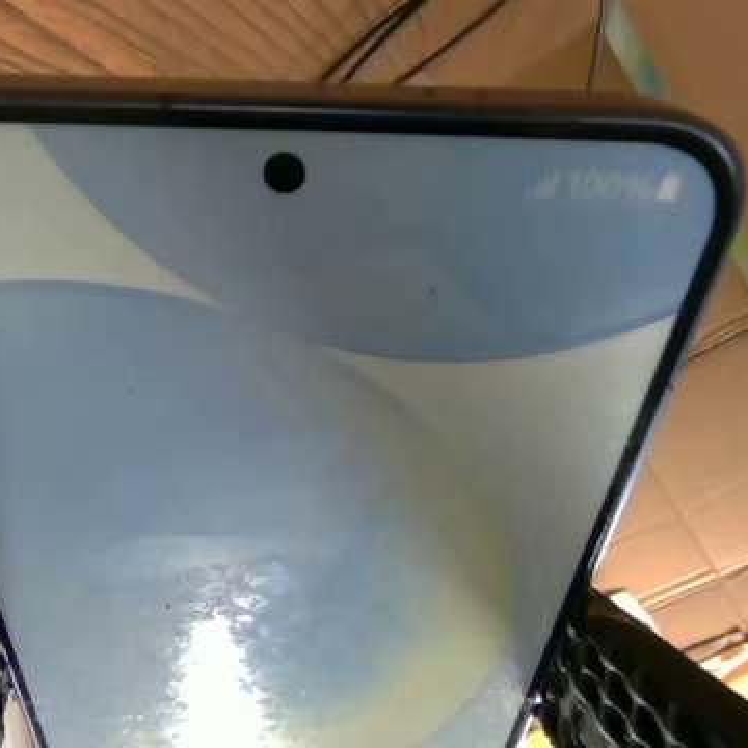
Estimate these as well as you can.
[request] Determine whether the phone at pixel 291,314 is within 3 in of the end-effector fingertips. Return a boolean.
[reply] True
